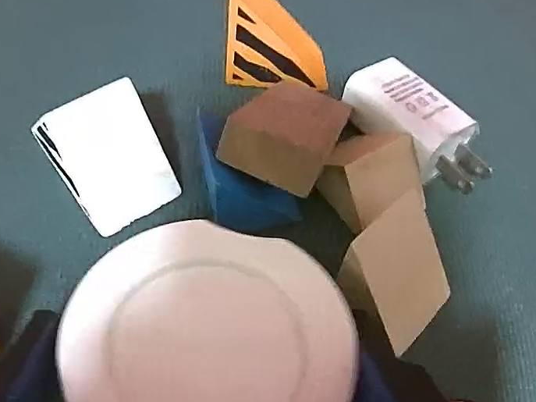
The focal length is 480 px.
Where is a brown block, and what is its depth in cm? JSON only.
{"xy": [282, 137], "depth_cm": 12.0}
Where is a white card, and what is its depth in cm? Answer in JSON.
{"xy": [111, 153], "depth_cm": 14.0}
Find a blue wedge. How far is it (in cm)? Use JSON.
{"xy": [239, 188], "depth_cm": 12.8}
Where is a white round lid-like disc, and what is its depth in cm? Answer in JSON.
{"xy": [207, 360], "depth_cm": 9.8}
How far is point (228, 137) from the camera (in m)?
0.124
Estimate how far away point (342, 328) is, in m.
0.101
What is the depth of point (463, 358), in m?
0.118
